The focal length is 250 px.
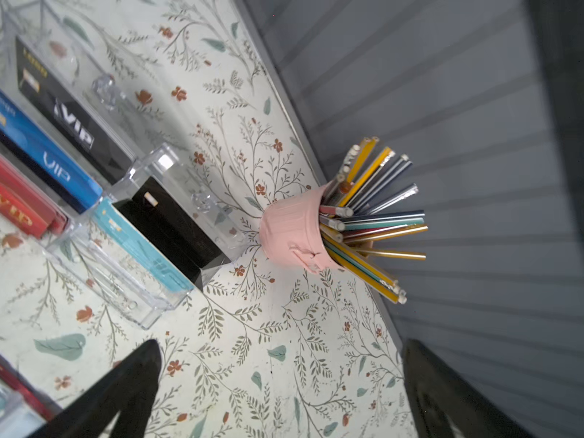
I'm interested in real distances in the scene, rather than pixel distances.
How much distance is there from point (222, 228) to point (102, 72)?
0.659ft

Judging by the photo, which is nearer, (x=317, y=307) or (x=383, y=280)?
(x=383, y=280)

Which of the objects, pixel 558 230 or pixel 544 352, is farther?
pixel 544 352

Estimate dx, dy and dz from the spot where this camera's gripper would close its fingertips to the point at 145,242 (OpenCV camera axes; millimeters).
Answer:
(-110, -32, 93)

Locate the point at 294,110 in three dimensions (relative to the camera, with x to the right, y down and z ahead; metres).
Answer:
(0.003, -0.181, 0.435)

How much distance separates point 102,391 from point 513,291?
0.457 meters

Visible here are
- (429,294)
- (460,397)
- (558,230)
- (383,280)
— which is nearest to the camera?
(460,397)

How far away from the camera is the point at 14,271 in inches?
7.36

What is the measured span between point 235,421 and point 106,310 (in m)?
0.184

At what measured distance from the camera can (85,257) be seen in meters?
0.215

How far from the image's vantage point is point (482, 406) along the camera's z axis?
0.067 metres

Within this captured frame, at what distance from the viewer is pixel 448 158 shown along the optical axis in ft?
1.048

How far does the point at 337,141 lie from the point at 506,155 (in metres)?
0.217

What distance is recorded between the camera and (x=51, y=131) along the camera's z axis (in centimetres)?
17.5

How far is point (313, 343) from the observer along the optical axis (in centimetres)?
37.0

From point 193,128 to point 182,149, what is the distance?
0.031 metres

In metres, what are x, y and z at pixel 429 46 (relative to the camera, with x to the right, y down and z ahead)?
(0.152, -0.180, 0.276)

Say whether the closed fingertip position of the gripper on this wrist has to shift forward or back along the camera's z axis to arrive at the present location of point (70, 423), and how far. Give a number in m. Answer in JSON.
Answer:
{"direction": "back", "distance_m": 0.040}

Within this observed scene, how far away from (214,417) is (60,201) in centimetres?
25.0

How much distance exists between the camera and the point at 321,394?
36.9 centimetres

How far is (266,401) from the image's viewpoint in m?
0.312

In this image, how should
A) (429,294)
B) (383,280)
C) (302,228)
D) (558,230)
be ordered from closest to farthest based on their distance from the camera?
(383,280), (302,228), (558,230), (429,294)

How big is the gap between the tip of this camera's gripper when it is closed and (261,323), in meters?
0.240

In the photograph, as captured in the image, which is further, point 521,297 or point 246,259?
point 521,297

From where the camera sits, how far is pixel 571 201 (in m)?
0.267

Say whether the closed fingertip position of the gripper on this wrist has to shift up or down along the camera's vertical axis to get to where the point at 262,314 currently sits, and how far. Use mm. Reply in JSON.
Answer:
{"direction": "down", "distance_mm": 67}

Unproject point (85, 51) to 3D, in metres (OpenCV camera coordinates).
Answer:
(-0.202, -0.154, 0.230)
